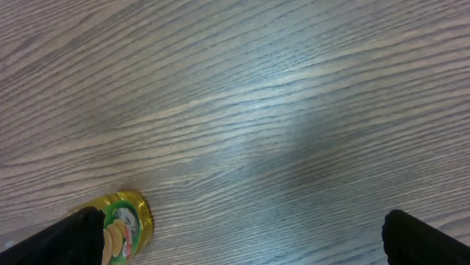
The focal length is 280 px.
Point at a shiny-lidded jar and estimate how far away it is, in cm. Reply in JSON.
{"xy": [123, 204], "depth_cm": 25.7}
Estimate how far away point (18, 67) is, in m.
0.298
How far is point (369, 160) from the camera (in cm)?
25.1
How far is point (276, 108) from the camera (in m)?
0.261
